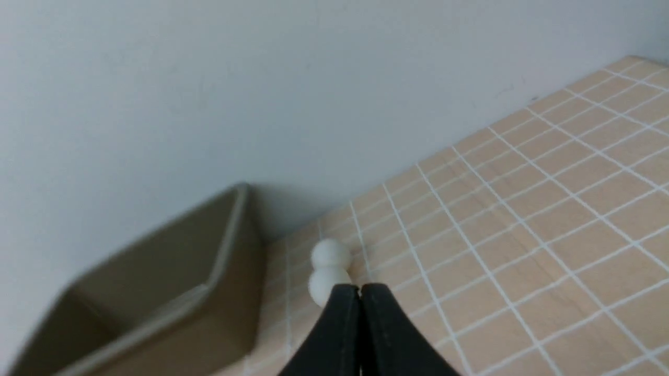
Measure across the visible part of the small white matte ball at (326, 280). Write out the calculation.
True size ≈ 3.7 cm
Edges: (311, 295), (341, 268)
Apparent size = √((341 − 311)² + (295 − 268)²) = 40 px
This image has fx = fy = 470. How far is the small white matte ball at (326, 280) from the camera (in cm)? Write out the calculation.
Distance = focal length × true size / apparent size = 470 × 3.7 / 40 = 43.5 cm
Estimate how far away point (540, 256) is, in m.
0.37
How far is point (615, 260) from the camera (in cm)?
32.7
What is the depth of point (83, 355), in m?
0.60
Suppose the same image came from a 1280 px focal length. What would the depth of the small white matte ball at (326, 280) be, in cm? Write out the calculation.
Distance = focal length × true size / apparent size = 1280 × 3.7 / 40 = 118.4 cm
